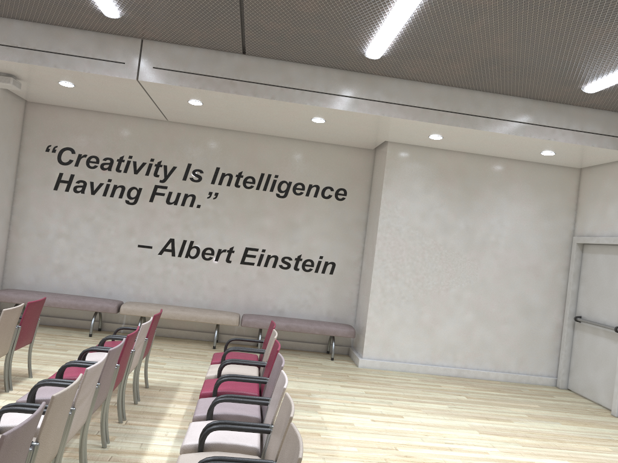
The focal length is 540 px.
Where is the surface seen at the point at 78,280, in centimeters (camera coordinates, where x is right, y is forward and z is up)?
(-372, 863, -79)

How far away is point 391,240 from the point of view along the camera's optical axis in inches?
326

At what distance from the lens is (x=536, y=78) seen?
614cm

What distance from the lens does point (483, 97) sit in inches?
270

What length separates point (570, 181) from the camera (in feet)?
28.2

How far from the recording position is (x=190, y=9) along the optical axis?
539 cm

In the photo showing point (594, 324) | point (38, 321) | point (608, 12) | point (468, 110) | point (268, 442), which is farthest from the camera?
point (594, 324)

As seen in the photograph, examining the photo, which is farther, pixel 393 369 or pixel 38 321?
pixel 393 369

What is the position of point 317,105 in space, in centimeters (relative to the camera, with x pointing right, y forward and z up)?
(11, 663, 157)

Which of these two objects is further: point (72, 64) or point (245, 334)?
point (245, 334)

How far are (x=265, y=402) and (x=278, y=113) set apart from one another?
174 inches

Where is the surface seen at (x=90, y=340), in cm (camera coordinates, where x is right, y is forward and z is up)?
(-321, 785, -159)

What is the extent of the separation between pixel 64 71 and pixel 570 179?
754 centimetres

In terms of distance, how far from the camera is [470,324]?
8.42 metres

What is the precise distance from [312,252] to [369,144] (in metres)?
2.03

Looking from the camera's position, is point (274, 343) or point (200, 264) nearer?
point (274, 343)

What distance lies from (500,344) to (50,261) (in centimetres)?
728

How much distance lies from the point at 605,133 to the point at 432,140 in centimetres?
223

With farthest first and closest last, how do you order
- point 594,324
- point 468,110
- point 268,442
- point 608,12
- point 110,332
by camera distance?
point 110,332
point 594,324
point 468,110
point 608,12
point 268,442

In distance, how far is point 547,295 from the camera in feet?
28.1

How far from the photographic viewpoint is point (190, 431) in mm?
3572

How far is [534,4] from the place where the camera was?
4.43 metres

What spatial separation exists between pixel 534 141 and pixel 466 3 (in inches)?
123
